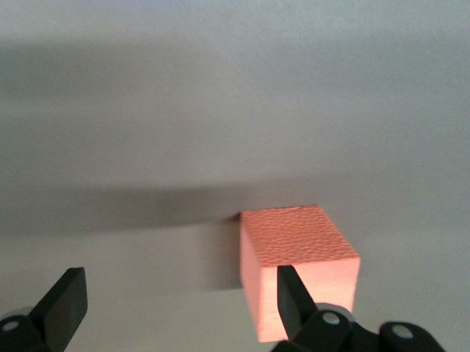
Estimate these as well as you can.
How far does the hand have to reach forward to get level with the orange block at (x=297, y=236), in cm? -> 4.3cm
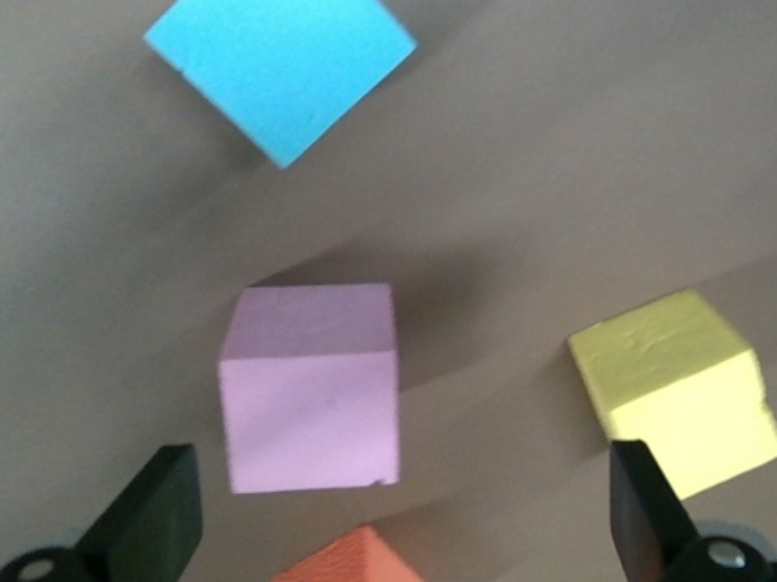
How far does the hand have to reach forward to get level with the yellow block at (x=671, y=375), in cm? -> 11.5cm
